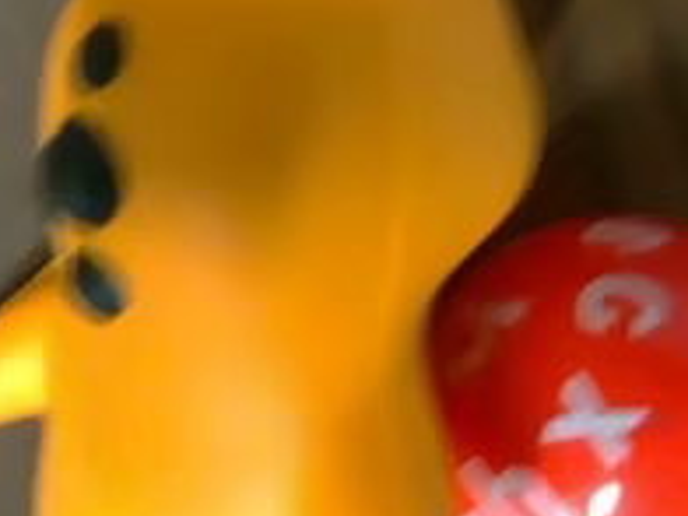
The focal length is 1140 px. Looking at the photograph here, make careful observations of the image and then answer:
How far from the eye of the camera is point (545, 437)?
165mm

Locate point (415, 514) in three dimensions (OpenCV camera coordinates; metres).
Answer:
(0.009, 0.031, 0.146)

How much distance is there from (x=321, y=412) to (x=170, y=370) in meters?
0.019

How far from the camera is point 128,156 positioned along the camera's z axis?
13.1cm

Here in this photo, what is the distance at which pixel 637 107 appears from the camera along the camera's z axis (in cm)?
21.0

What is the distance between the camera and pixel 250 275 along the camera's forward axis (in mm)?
135

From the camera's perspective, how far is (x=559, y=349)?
6.59 inches

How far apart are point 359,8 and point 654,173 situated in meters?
0.100

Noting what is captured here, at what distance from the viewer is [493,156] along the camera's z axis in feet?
0.482

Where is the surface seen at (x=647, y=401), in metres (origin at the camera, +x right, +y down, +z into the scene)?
(0.042, 0.020, 0.165)

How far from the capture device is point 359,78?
5.26 inches

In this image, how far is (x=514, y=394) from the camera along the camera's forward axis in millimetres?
167

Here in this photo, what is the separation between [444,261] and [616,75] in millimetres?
78

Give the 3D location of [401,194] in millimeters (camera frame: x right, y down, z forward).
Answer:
(7, -8, 138)

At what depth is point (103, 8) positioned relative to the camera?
0.440ft
